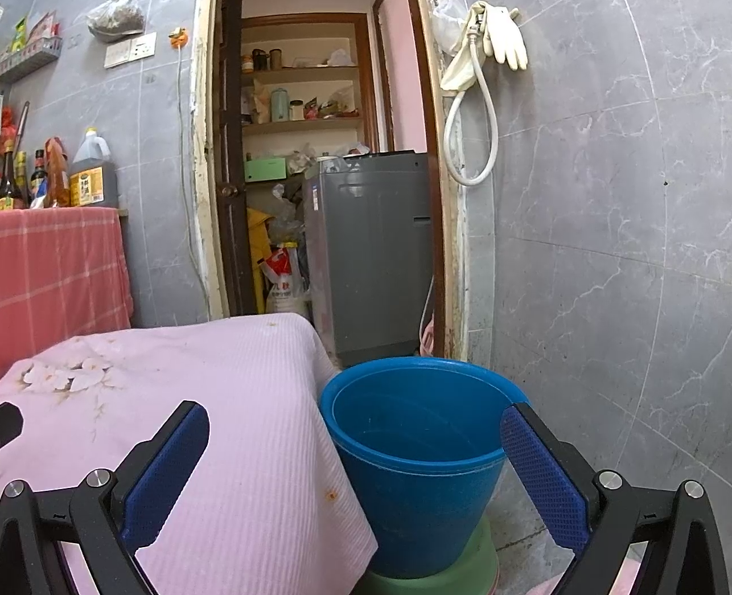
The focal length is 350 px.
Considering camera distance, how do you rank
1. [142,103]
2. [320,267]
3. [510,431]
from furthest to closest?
[320,267] → [142,103] → [510,431]

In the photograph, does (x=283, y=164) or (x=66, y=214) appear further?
(x=283, y=164)

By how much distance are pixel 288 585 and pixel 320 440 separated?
13.9 cm

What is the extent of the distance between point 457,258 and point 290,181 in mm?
1161

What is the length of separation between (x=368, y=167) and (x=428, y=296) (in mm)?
582

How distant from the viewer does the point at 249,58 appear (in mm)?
1823

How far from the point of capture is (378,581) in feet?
1.309

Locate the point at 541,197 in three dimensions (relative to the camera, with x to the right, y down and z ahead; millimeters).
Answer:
(439, -250, 773)

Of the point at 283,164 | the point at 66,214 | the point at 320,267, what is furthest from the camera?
the point at 283,164

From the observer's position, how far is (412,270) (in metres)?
1.416

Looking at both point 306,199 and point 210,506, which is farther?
point 306,199

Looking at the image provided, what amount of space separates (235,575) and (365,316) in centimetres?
128.1

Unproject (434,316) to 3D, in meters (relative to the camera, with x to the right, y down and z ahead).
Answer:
(0.239, 0.067, 1.202)

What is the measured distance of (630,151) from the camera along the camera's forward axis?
0.471 m

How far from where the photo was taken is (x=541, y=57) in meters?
0.623

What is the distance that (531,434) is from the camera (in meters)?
0.086

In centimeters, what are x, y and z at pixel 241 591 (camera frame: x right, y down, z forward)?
(-6.2, 15.2, 12.4)

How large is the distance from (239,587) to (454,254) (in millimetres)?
1008

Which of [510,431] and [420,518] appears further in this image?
[420,518]

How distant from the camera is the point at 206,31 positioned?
718 mm

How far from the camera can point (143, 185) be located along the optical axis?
780mm

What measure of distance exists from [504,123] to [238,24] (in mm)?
1573

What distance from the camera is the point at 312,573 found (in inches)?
6.88
